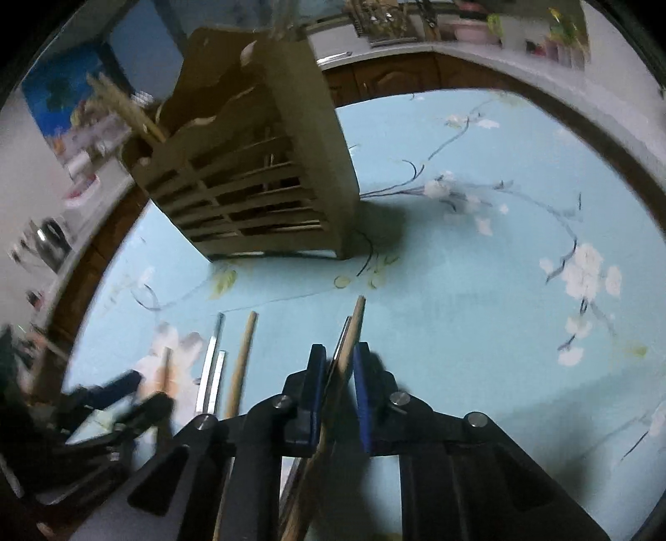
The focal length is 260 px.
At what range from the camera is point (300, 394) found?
8.4 cm

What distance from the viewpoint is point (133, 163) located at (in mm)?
133

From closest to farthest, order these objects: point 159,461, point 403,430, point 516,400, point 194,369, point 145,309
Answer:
point 159,461
point 403,430
point 516,400
point 194,369
point 145,309

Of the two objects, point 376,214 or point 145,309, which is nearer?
point 376,214

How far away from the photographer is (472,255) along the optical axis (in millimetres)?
138

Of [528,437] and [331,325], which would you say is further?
[331,325]

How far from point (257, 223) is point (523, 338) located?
172 mm

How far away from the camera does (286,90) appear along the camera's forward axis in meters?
0.091

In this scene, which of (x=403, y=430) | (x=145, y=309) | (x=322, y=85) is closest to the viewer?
(x=403, y=430)

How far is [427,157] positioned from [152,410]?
306mm

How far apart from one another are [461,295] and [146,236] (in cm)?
45.2

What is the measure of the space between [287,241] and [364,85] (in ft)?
3.580

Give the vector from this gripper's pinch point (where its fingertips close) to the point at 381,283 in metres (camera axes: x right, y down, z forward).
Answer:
(0.024, -0.038, 0.018)

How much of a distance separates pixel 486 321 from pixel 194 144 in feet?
0.608

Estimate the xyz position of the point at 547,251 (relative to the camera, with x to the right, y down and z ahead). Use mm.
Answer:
(131, -21, 120)

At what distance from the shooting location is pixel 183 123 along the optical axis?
0.362 ft

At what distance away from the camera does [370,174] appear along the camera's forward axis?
217 millimetres

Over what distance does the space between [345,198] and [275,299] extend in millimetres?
81

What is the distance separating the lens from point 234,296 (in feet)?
0.592

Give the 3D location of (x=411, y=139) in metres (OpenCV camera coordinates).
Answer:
(0.080, -0.157, 0.237)

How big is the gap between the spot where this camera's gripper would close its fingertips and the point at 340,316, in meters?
0.024

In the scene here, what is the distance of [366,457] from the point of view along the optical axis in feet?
0.314

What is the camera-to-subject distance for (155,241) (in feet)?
1.008

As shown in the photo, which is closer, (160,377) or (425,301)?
(425,301)

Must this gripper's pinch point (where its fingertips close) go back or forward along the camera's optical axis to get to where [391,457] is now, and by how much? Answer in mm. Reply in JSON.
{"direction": "back", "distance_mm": 36}

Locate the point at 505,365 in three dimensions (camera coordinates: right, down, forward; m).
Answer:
(0.079, 0.038, 0.098)

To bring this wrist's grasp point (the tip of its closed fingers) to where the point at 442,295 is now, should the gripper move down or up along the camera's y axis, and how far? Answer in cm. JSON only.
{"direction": "up", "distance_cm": 3.1}
